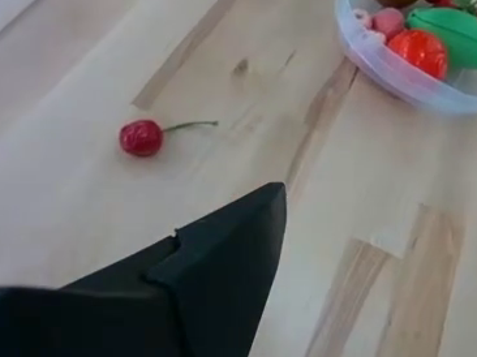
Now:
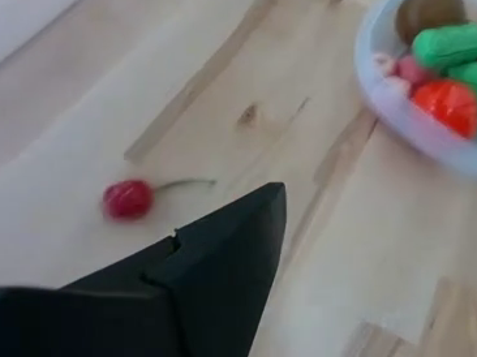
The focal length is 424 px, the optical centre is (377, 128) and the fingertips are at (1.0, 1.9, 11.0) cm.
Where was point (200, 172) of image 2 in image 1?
[202, 116]
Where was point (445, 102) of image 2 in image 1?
[416, 49]
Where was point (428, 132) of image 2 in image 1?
[403, 76]
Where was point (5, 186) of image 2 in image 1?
[30, 130]
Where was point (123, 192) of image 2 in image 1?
[136, 132]
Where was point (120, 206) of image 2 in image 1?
[135, 145]
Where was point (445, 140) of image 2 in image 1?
[418, 82]
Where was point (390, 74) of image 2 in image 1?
[367, 28]
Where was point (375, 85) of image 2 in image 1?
[355, 36]
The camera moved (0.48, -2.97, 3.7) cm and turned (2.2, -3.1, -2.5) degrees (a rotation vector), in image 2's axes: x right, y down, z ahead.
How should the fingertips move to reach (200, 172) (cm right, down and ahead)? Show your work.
Same point in image 1: (202, 116)
Lens distortion: small
Corrected for the turn = (202, 116) rotated by (-2.2, 3.1, 2.5) degrees = (229, 125)
Shift in y = 125 - 172 = -47 px
Pixels from centre = 125 - 128 = -3 px
Depth = (focal length × move down - pixels from centre × move ahead) / shift = (424 × (-2.97) - (-3) × 3.7) / (-47) = (-1259.28 - (-11.1)) / (-47) = -1248.18 / (-47) = 26.6 cm
Right of the camera = (x - centre x) × depth / focal length = (200 - 377) × 26.6 / 424 = -11.1 cm
Down from the camera = (y - centre y) × depth / focal length = (172 - 128) × 26.6 / 424 = 2.8 cm
Offset = (right, down, depth) - fingertips = (-11.1, 2.8, 26.6) - (1.0, 1.9, 11.0) = (-12.1, 0.9, 15.6) cm
If I closed now, would that point be between the fingertips? no
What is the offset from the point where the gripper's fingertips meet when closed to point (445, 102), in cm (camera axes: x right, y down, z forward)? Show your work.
Same point in image 1: (416, 49)
Lens distortion: small
Corrected for the turn = (416, 49) rotated by (-2.2, 3.1, 2.5) degrees = (442, 68)
Shift in y = 68 - 102 = -34 px
Pixels from centre = 68 - 128 = -60 px
Depth = (focal length × move down - pixels from centre × move ahead) / shift = (424 × (-2.97) - (-60) × 3.7) / (-34) = (-1259.28 - (-222)) / (-34) = -1037.28 / (-34) = 30.5 cm
Right of the camera = (x - centre x) × depth / focal length = (445 - 377) × 30.5 / 424 = 4.9 cm
Down from the camera = (y - centre y) × depth / focal length = (102 - 128) × 30.5 / 424 = -1.9 cm
Offset = (right, down, depth) - fingertips = (4.9, -1.9, 30.5) - (1.0, 1.9, 11.0) = (3.9, -3.8, 19.5) cm
If I closed now, would that point be between the fingertips? no
